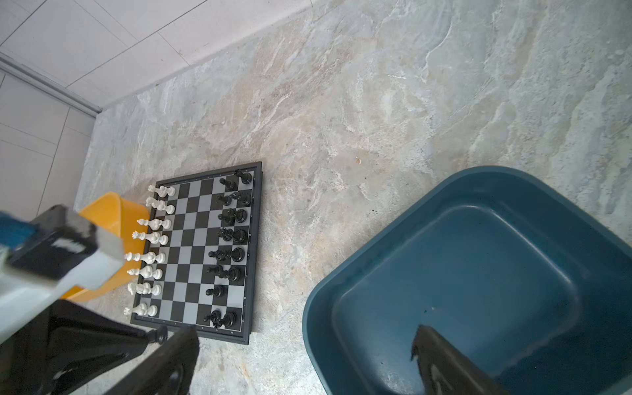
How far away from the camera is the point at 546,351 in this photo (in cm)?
19.3

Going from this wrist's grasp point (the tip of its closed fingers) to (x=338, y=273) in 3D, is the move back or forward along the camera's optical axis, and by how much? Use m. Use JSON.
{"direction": "forward", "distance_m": 0.132}

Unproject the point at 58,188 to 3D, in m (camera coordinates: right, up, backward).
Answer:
(-0.697, 0.068, -0.625)

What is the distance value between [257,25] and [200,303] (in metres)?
0.53

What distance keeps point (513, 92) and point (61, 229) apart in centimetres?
43.0

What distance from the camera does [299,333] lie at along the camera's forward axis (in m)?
0.29

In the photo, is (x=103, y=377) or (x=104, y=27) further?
(x=104, y=27)

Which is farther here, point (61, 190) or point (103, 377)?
point (61, 190)

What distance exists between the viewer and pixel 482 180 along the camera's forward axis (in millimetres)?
209

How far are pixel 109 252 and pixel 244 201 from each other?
0.20 metres

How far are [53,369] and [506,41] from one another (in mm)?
527

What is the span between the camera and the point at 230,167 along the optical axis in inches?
14.76

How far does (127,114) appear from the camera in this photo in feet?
1.97

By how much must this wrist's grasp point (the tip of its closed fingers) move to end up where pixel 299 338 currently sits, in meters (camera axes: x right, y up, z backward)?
(-0.005, -0.104, -0.197)

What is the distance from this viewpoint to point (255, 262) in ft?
1.05

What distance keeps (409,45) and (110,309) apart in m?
0.70

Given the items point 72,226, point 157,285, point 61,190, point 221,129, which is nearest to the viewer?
point 72,226

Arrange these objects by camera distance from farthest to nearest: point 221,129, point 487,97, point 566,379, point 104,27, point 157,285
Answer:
point 104,27, point 221,129, point 157,285, point 487,97, point 566,379

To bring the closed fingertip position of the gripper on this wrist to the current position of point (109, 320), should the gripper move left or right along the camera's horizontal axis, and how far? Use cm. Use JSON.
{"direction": "left", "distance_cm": 17.3}

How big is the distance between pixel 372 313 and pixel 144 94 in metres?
0.73

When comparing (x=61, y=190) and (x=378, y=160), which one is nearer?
(x=378, y=160)

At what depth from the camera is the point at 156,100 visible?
559mm

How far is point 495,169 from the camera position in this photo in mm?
192

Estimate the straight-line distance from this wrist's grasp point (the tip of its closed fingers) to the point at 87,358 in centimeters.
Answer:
19.2

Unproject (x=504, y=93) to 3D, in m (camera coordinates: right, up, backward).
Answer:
(0.235, 0.132, -0.260)

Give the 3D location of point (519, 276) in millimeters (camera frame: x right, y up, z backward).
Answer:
(210, -58, -215)

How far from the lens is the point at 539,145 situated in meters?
0.24
